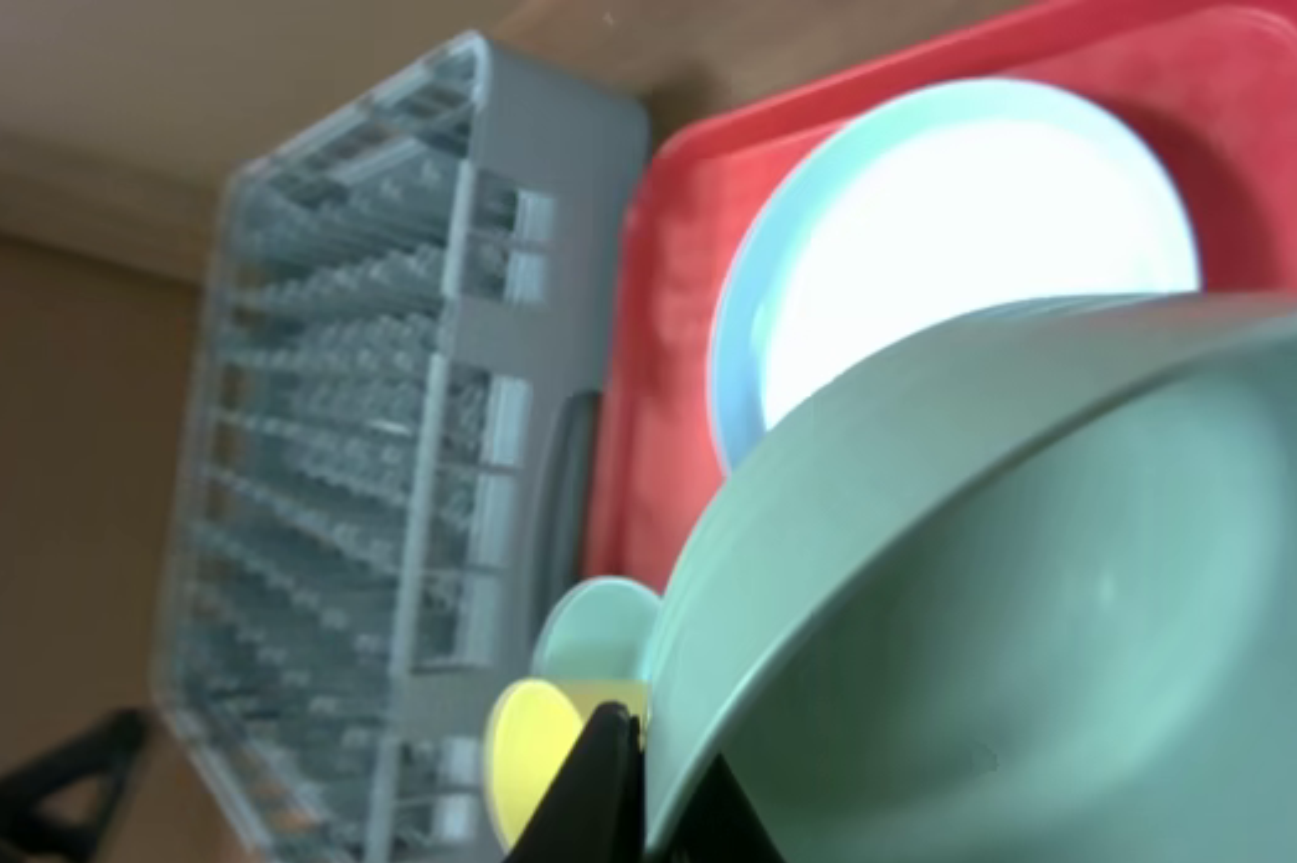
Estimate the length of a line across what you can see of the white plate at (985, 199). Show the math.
Actual size ≈ 17.2 cm
Opposite edges: (715, 320), (1151, 154)
Size in the image = sqrt((1151 - 715)^2 + (320 - 154)^2) = 467 px
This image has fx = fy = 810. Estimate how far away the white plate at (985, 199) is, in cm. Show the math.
Depth = focal length * actual size / size in the image = 810 * 17.2 / 467 = 29.8 cm
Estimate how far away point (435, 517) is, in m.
0.395
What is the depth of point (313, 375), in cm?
67.2
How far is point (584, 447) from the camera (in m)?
0.431
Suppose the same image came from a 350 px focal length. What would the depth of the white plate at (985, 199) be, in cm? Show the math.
Depth = focal length * actual size / size in the image = 350 * 17.2 / 467 = 12.9 cm
